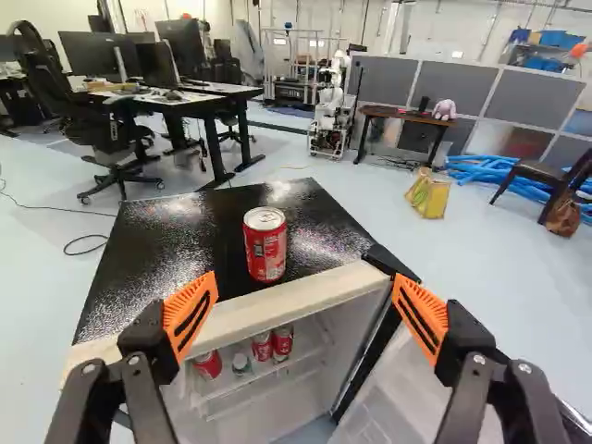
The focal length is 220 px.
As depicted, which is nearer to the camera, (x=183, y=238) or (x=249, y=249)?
(x=249, y=249)

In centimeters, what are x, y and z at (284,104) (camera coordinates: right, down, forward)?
(-52.3, -326.6, 568.1)

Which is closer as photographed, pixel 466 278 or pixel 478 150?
pixel 466 278

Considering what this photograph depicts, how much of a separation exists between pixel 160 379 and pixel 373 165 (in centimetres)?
322.9

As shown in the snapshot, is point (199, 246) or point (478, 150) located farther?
point (478, 150)

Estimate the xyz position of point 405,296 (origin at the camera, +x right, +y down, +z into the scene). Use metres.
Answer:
(0.073, 0.047, 0.160)

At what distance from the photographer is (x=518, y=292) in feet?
4.591

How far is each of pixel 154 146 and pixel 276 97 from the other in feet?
12.474

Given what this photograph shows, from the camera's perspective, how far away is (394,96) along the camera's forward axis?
2.920 meters

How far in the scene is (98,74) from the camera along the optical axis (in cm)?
202.1

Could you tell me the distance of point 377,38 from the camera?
5.760m

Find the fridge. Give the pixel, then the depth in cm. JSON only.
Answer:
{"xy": [177, 227], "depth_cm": 43.5}

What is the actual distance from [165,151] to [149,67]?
1.170 metres

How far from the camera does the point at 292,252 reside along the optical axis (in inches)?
15.67

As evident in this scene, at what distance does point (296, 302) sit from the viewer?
1.035 feet

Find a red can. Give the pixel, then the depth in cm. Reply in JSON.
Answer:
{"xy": [265, 244], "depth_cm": 29.0}

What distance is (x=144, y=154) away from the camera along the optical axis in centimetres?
251.5

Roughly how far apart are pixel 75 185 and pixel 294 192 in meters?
2.622

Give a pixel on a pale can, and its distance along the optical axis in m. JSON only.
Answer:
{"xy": [241, 363], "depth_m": 0.592}

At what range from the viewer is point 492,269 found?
1556mm
